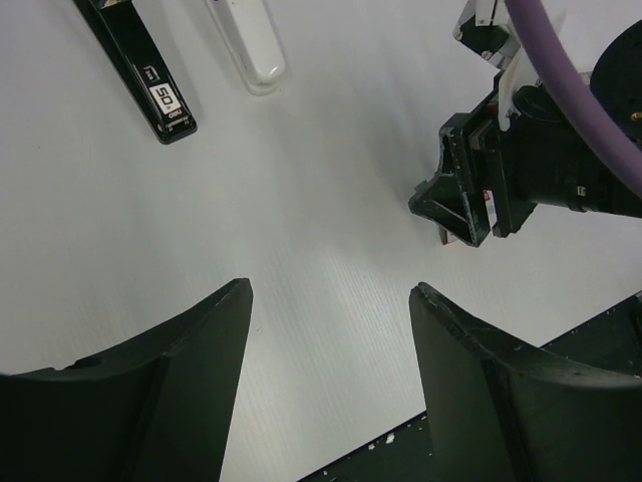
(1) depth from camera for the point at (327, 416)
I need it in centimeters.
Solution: Approximately 32.7 cm
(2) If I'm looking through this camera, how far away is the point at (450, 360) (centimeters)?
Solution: Approximately 9.9 cm
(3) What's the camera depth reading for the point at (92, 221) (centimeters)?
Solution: Approximately 28.8 cm
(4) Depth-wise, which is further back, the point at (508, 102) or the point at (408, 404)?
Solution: The point at (408, 404)
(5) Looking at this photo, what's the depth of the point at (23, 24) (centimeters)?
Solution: Approximately 28.7 cm
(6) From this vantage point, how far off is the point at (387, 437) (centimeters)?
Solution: Approximately 34.0 cm
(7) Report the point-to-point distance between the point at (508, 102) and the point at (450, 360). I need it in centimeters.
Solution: Approximately 19.2 cm
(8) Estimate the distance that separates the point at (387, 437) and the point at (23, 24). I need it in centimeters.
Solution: Approximately 43.4 cm
